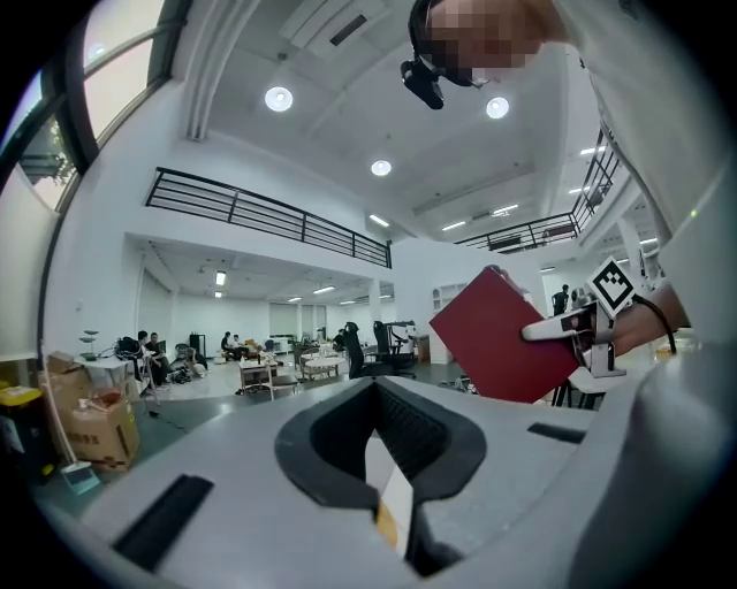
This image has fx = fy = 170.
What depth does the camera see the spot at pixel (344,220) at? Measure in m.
4.93

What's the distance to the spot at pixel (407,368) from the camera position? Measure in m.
3.62

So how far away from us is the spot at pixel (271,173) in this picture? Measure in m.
3.30

